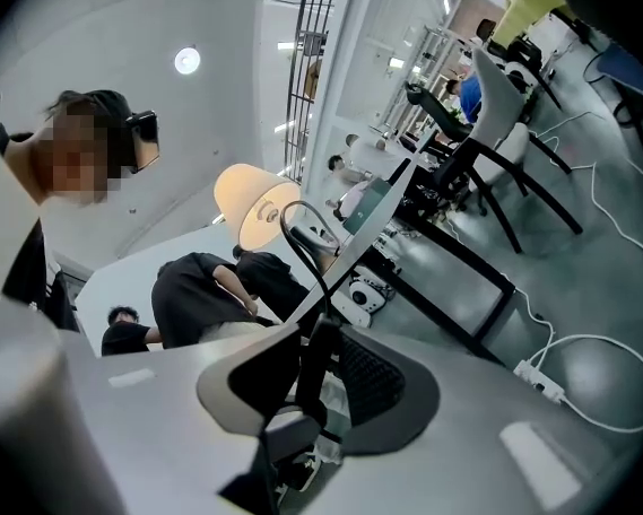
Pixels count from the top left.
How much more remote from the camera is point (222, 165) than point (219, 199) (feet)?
14 feet
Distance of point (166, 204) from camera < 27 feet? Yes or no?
yes
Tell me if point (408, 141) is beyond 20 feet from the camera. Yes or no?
no
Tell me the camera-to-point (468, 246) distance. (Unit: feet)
3 feet
